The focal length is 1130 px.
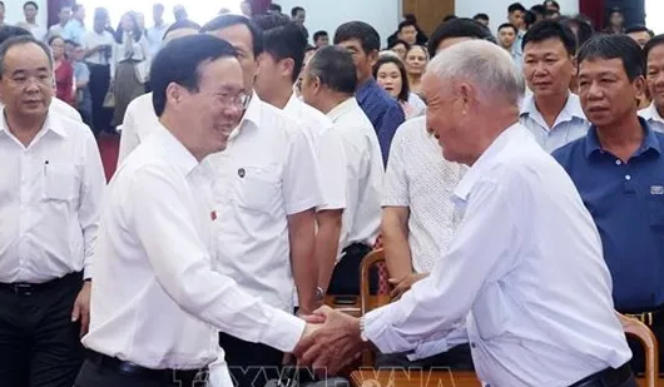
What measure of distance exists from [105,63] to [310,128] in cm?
1023

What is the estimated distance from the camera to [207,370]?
2.65 meters

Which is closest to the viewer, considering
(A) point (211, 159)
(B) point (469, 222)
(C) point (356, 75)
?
(B) point (469, 222)

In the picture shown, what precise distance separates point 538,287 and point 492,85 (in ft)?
1.55

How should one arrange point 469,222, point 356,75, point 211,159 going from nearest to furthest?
point 469,222
point 211,159
point 356,75

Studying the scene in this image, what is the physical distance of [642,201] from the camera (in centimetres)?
339

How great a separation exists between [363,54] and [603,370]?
13.4 ft

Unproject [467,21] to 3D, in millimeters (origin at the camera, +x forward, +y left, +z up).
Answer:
(4351, -523, 660)

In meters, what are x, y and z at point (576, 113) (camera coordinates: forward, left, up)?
(4.05, -0.87, 0.29)

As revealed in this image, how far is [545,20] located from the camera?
4.22 m

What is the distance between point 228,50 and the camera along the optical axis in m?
2.65

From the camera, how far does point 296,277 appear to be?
139 inches

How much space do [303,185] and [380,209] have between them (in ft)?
4.85

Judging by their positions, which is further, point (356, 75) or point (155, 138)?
point (356, 75)

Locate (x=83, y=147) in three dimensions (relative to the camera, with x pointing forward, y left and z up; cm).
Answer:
(381, 84, 16)

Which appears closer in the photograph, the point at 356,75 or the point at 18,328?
the point at 18,328

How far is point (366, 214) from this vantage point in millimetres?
4956

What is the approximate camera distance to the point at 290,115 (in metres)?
3.75

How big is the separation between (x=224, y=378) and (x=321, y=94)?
2663 mm

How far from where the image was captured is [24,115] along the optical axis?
3.68 m

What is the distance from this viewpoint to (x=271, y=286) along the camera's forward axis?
3431mm

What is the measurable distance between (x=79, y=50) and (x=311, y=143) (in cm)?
1045
